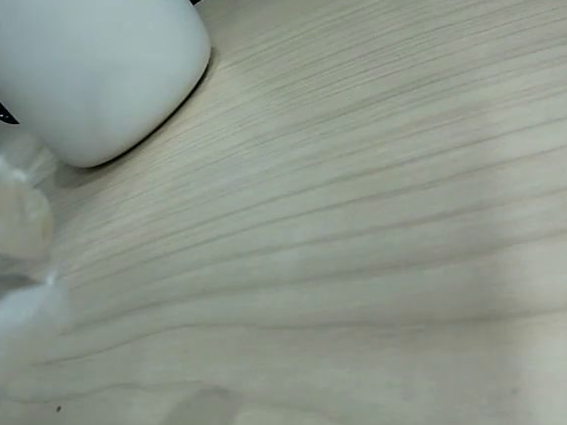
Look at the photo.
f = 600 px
- Determine the distance from point (179, 385) to the mug at (91, 54). Report lengths in cm.
- 10.1 centimeters.
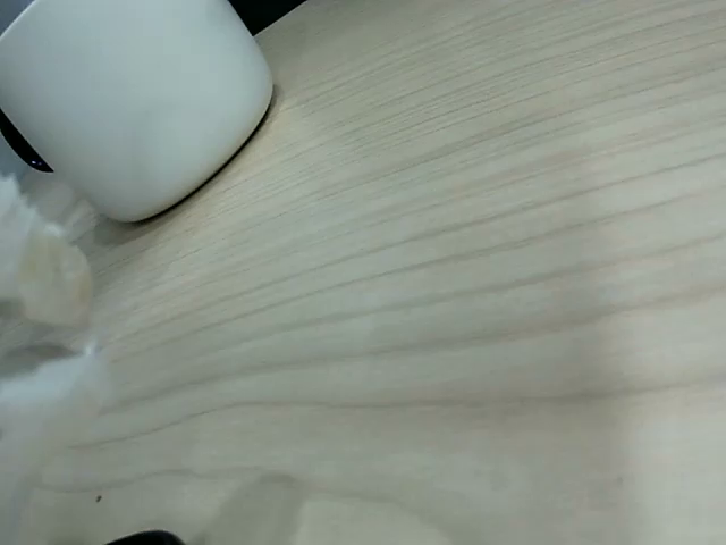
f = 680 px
- Determine the distance from the mug at (136, 103) to point (368, 151). Report lengths in cm.
- 6.3 centimeters.
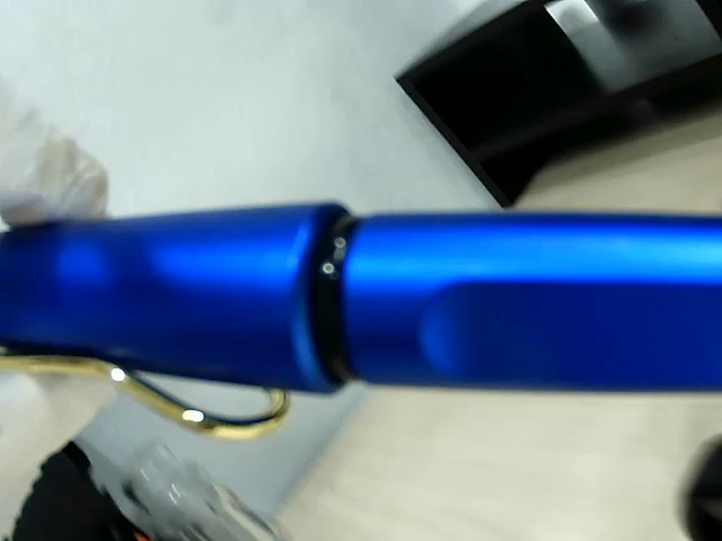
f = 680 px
- Determine the distance from point (184, 70) to point (113, 34). Report lengths in cm.
- 5.2 centimeters.
